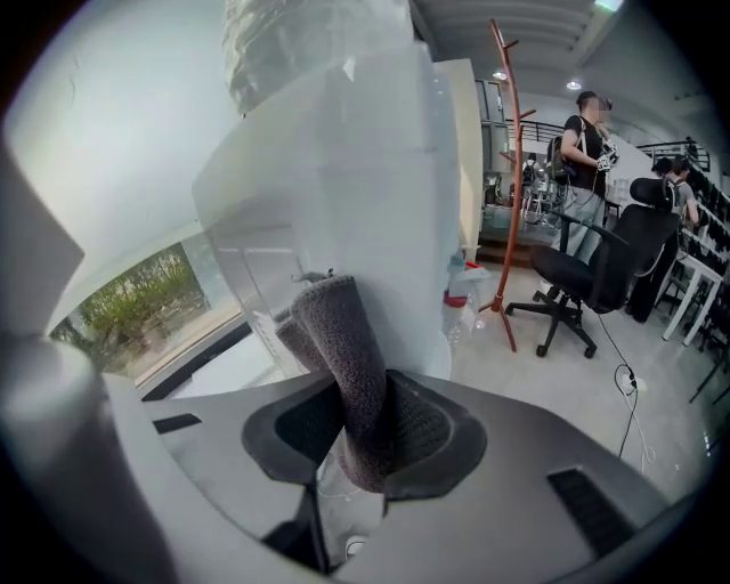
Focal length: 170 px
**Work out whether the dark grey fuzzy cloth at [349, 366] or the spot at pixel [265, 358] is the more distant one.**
the spot at pixel [265, 358]

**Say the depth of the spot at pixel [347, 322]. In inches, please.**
approximately 3.2 in

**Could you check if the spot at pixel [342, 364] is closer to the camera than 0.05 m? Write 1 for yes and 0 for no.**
0

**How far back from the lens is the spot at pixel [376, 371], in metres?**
approximately 0.090 m

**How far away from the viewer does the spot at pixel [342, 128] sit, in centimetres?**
approximately 5.5 cm

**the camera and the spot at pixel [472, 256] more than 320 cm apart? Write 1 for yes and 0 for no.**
0

